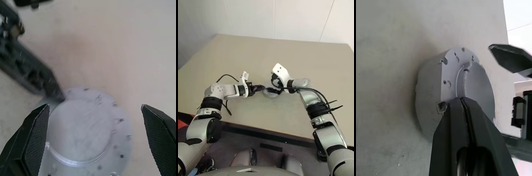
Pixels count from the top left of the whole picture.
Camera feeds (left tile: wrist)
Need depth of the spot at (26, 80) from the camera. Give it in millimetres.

~117 mm.

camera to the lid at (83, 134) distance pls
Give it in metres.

~0.127 m.

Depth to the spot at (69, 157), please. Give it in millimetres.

~118 mm.

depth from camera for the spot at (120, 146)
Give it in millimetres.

~129 mm.

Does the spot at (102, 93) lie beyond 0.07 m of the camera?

Yes.

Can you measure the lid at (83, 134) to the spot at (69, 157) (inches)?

~0.9 in.

